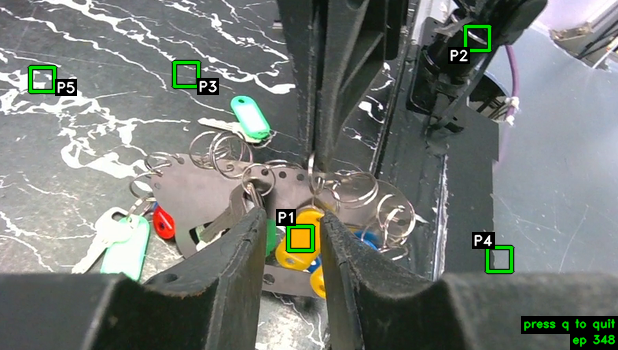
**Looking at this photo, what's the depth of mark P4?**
About 301 mm

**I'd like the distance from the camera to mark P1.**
About 182 mm

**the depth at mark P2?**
About 360 mm

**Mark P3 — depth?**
About 299 mm

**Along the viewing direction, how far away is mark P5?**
About 251 mm

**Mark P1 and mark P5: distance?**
About 238 mm

